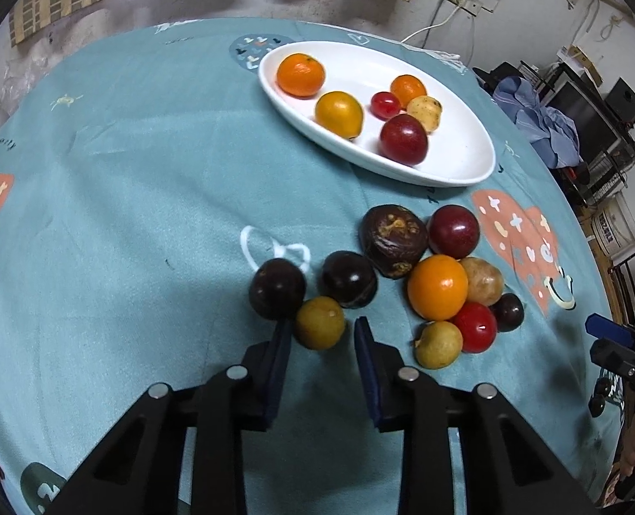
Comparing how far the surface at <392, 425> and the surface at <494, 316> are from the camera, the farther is the surface at <494, 316>.
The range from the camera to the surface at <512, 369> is 0.149 meters.
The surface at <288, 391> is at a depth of 0.117 meters.
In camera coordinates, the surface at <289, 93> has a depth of 0.211 meters.
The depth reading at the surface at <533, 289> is 0.188 meters.
